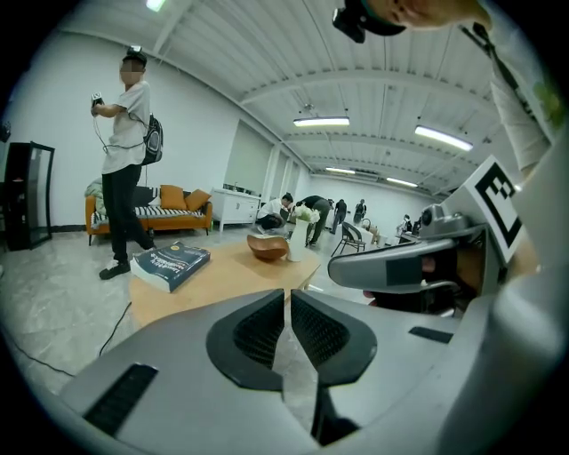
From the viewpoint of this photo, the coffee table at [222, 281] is 0.429 m away.
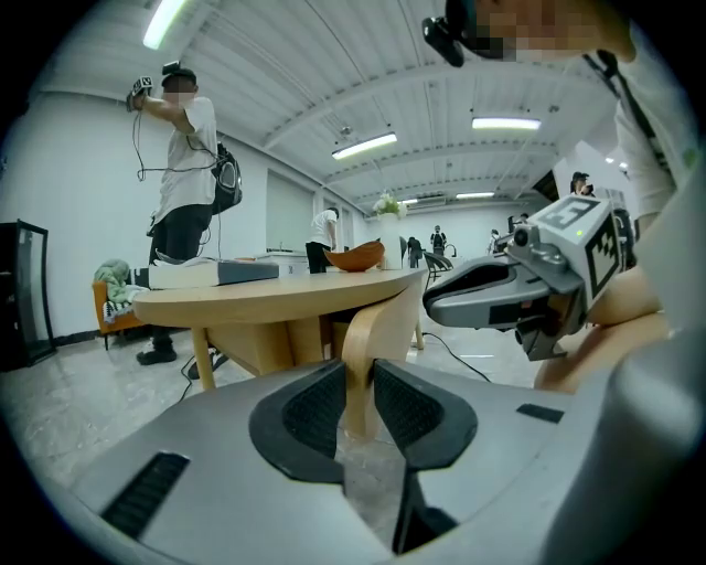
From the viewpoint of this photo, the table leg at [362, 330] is 0.117 m away.
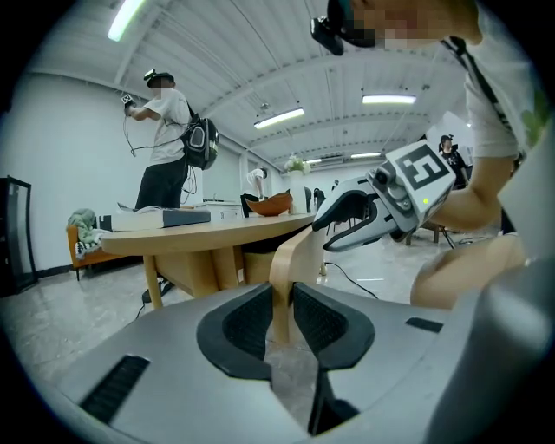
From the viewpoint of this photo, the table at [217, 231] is 0.099 m away.
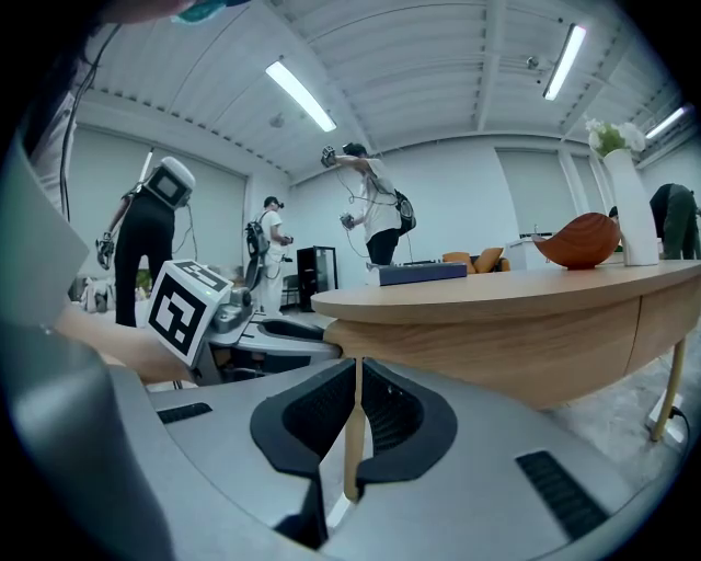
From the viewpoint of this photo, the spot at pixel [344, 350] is 0.169 m away.
